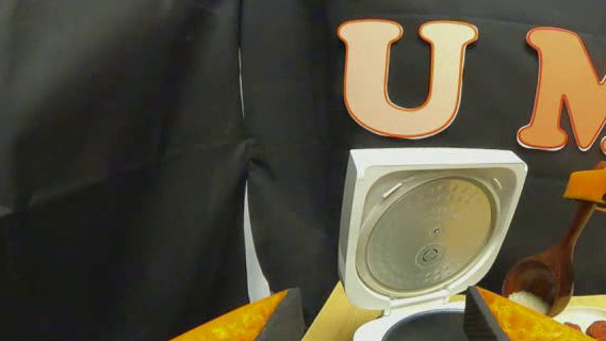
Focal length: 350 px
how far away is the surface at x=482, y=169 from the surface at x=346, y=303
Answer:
Around 48.3 cm, point to point.
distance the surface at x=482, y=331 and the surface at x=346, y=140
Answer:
Around 77.7 cm.
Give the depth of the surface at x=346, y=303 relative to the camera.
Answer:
Roughly 68.4 cm.
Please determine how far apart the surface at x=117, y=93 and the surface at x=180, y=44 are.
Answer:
Around 22.2 cm.
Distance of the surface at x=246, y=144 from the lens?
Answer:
About 96.2 cm from the camera.
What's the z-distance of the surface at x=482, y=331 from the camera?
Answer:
Roughly 10.5 cm.
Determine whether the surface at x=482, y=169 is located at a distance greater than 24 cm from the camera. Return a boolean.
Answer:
True
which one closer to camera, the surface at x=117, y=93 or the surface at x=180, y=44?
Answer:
Closer: the surface at x=117, y=93
